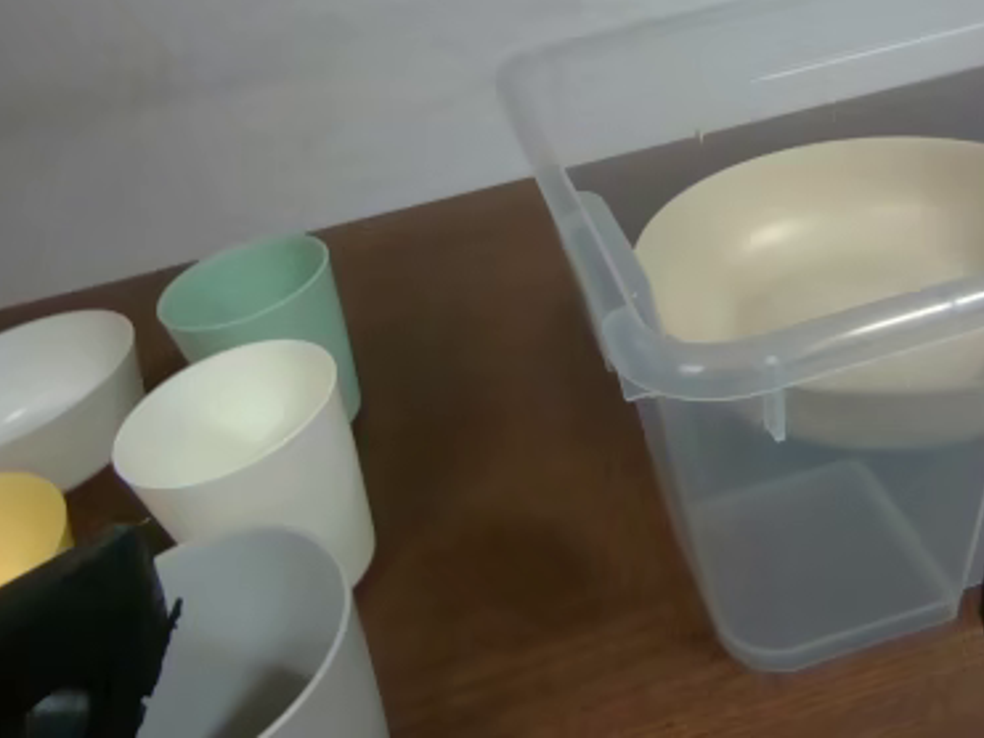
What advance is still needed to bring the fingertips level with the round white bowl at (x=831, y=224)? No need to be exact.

32 cm

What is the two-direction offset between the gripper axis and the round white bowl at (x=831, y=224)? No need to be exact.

right by 12 cm / down by 10 cm

